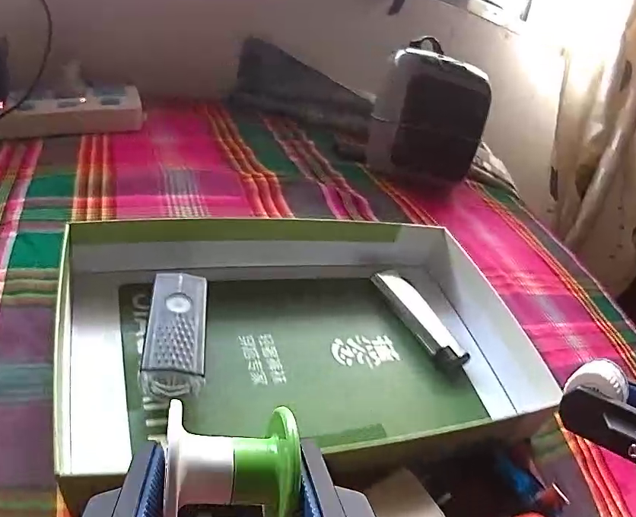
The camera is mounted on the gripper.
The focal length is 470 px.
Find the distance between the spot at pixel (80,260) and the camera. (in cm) Approx. 23.1 cm.
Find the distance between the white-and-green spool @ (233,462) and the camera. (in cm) Approx. 9.3 cm.
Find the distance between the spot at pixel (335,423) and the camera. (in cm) Approx. 20.6 cm.
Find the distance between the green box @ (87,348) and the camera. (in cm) Approx. 19.8 cm.
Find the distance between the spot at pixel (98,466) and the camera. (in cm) Approx. 15.3 cm.
